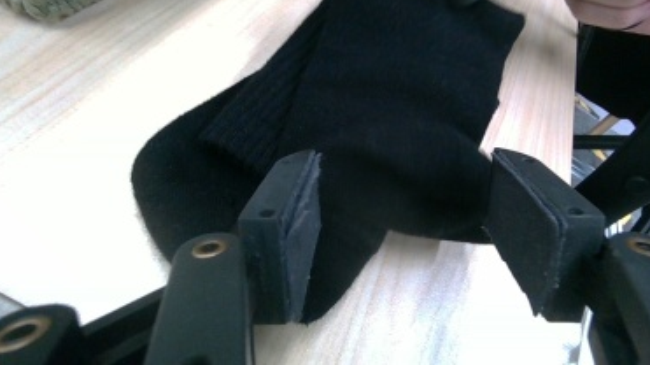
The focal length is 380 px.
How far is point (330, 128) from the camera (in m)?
0.13
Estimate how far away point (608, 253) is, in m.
0.07
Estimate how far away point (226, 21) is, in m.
0.16
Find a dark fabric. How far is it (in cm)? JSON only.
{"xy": [374, 88], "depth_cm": 14.5}
